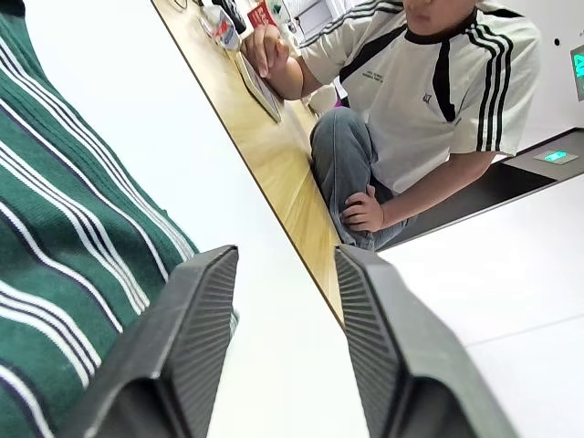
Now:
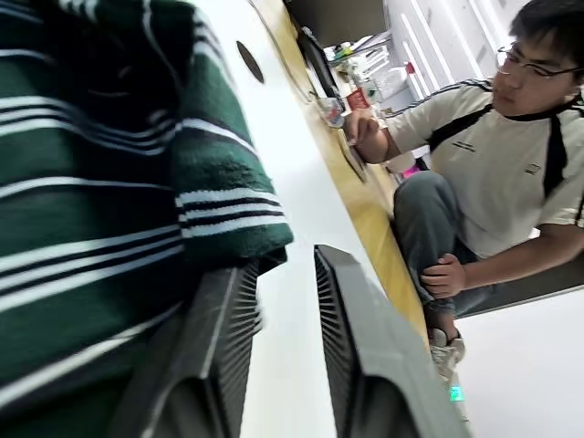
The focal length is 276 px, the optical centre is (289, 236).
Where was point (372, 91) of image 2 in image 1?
[278, 7]
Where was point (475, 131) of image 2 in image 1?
[385, 59]
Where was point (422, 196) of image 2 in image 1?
[337, 135]
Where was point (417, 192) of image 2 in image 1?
[332, 131]
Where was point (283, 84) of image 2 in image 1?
out of view
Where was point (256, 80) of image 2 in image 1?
out of view
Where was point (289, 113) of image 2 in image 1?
[137, 21]
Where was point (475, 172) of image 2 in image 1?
[388, 105]
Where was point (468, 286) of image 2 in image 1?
[386, 225]
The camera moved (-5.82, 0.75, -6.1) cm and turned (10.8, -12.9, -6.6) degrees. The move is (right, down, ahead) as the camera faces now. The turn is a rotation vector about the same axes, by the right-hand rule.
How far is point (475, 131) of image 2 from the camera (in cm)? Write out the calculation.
Match in image 1: (385, 59)
Lens distortion: small
Corrected for the turn = (385, 59) rotated by (-10.8, 12.9, 6.6) degrees = (466, 125)
Disparity in x = 466 − 475 = -9 px, too small to triangulate
Estimated depth ≈ 79.0 cm
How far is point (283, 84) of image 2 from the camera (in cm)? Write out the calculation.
Match in image 1: out of view, so can't triangulate
Estimated depth ≈ 41.4 cm
